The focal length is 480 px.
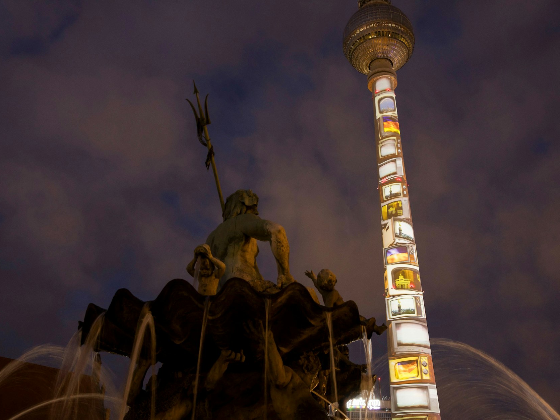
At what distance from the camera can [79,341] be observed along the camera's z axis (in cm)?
650

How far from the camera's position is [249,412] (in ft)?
20.5

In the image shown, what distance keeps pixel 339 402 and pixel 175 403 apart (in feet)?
10.0

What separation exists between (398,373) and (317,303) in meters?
29.2

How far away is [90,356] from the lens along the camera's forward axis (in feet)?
21.9

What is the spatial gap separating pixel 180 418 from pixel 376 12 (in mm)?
46614

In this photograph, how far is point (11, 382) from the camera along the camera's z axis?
1579 centimetres

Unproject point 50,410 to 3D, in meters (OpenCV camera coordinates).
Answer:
(-8.24, 7.20, 16.97)

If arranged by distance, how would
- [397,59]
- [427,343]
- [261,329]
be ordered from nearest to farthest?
1. [261,329]
2. [427,343]
3. [397,59]

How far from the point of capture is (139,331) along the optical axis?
19.7ft

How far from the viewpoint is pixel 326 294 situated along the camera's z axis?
22.3 ft

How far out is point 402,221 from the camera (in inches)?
1449

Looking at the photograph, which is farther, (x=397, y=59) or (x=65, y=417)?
(x=397, y=59)

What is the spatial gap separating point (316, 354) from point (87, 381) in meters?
14.8

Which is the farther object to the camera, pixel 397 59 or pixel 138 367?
pixel 397 59

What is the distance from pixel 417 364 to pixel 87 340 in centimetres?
2964

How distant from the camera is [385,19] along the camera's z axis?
4553 centimetres

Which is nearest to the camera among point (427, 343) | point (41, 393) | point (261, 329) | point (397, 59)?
point (261, 329)

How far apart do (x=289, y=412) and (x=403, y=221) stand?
32.2m

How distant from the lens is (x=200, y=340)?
21.0 feet

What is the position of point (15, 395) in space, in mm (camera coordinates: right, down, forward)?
(-8694, 6093, 15556)

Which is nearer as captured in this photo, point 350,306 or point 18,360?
point 350,306

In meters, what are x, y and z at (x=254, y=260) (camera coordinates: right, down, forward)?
(-0.40, 0.81, 7.66)
